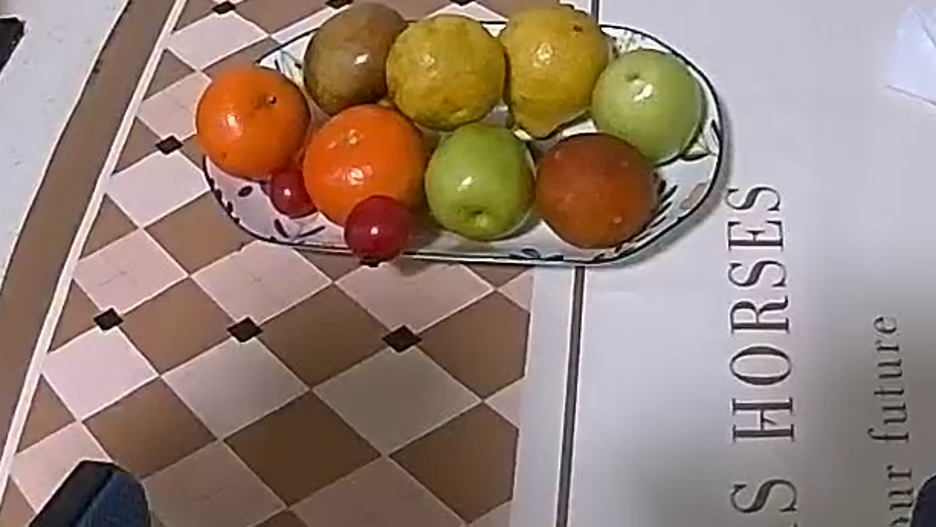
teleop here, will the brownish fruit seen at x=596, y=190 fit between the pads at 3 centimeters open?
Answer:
No.
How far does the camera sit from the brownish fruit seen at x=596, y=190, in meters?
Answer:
0.430 meters.
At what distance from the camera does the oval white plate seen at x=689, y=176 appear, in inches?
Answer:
18.6 inches.
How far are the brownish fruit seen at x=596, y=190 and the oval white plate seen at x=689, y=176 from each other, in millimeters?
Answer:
66 millimeters.
